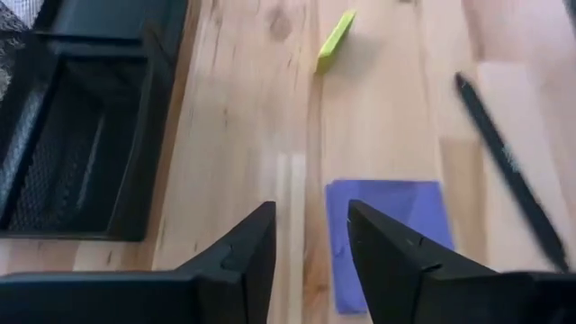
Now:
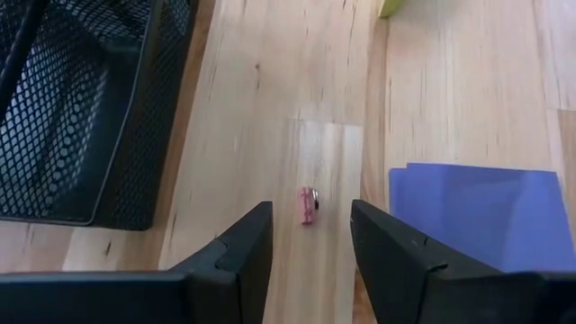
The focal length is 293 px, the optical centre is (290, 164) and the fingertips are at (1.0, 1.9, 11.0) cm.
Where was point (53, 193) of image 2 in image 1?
[61, 216]
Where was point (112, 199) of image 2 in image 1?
[121, 215]
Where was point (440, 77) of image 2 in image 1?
[360, 116]
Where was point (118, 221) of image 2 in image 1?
[122, 234]
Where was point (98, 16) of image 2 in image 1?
[99, 76]
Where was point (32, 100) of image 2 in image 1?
[49, 144]
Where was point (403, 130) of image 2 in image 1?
[334, 155]
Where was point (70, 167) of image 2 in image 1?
[74, 196]
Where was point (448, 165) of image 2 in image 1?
[364, 180]
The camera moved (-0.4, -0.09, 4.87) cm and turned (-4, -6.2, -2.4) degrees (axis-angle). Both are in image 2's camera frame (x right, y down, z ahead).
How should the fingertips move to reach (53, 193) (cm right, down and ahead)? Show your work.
Same point in image 1: (61, 216)
Lens distortion: small
Without the rotation = (61, 216) rotated by (4, 6.2, 2.4) degrees = (109, 184)
Disparity in x = 109 - 53 = 56 px
Pixels from centre = 109 - 290 = -181 px
Depth = (focal length * move right - pixels from centre * move ahead) / disparity = (293 * (-0.4) - (-181) * 4.87) / 56 = (-117.2 - (-881.47)) / 56 = 764.27 / 56 = 13.6 cm
Right of the camera ≈ -11.2 cm
Down from the camera ≈ 1.3 cm
Offset = (right, down, depth) - fingertips = (-11.2, 1.3, 13.6) - (1.0, 1.9, 11.0) = (-12.2, -0.6, 2.6) cm
If I closed now, would that point be between the fingertips? no
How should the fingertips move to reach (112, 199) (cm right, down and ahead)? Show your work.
Same point in image 1: (121, 215)
Lens distortion: small
Without the rotation = (121, 215) rotated by (4, 6.2, 2.4) degrees = (161, 186)
Disparity in x = 161 - 112 = 49 px
Pixels from centre = 161 - 290 = -129 px
Depth = (focal length * move right - pixels from centre * move ahead) / disparity = (293 * (-0.4) - (-129) * 4.87) / 49 = (-117.2 - (-628.23)) / 49 = 511.03 / 49 = 10.4 cm
Right of the camera = (x - centre x) * depth / focal length = (112 - 290) * 10.4 / 293 = -6.3 cm
Down from the camera = (y - centre y) * depth / focal length = (199 - 164) * 10.4 / 293 = 1.2 cm
Offset = (right, down, depth) - fingertips = (-6.3, 1.2, 10.4) - (1.0, 1.9, 11.0) = (-7.3, -0.7, -0.6) cm
If I closed now, would that point be between the fingertips? no
